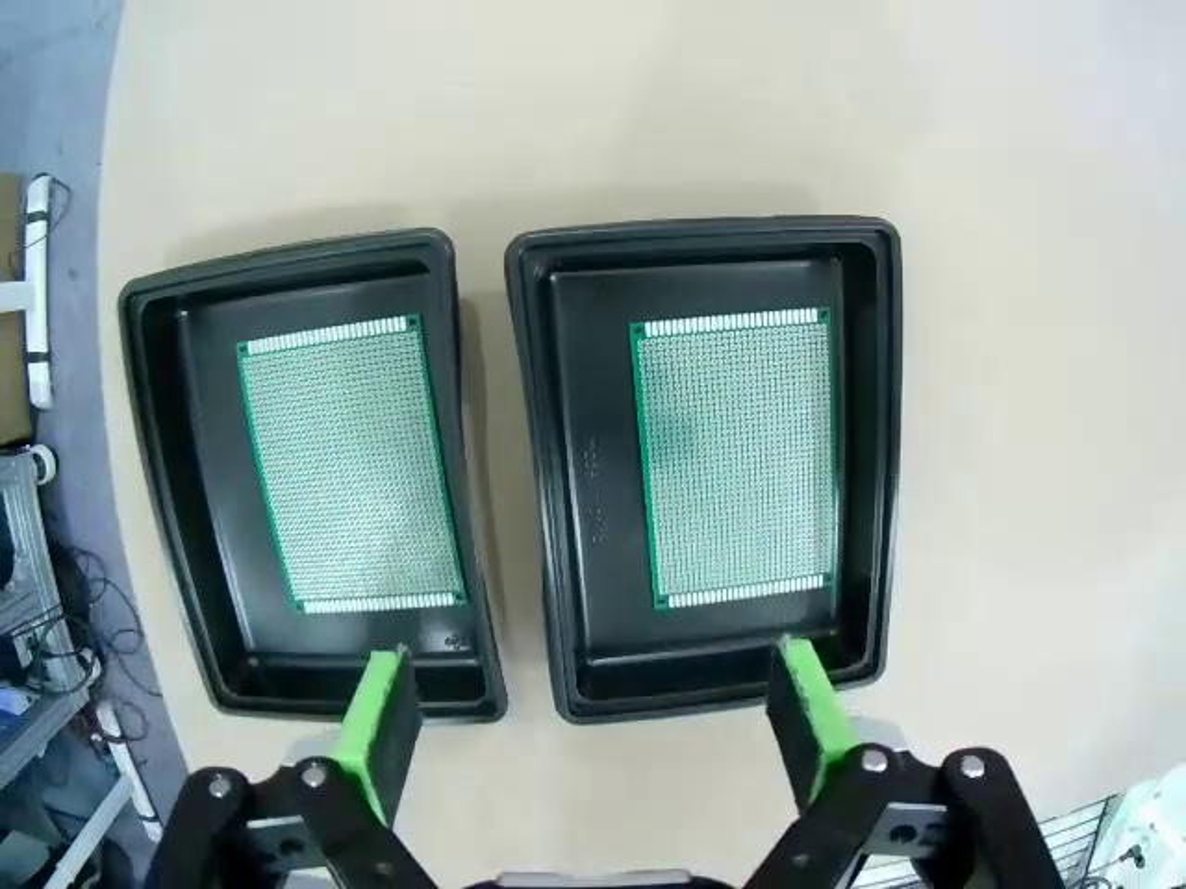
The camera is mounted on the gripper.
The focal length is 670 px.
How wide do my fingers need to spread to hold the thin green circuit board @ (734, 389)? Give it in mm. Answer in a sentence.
The thin green circuit board @ (734, 389) is roughly 80 millimeters across.
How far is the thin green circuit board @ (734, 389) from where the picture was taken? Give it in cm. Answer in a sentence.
In this image, the depth of the thin green circuit board @ (734, 389) is roughly 25.2 centimeters.
